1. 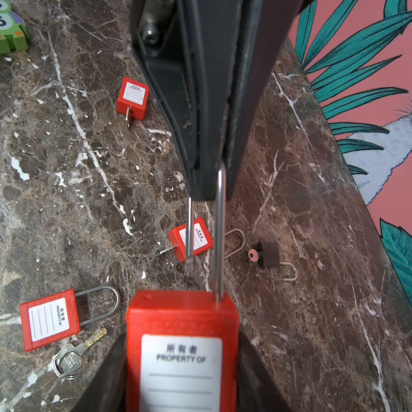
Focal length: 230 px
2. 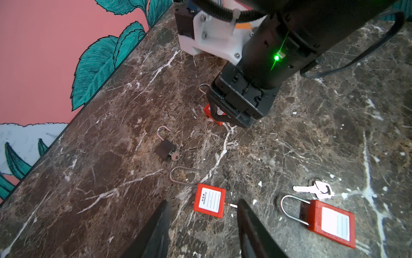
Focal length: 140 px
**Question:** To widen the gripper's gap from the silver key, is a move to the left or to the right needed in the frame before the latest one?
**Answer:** Right

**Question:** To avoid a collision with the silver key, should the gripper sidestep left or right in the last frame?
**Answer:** Left

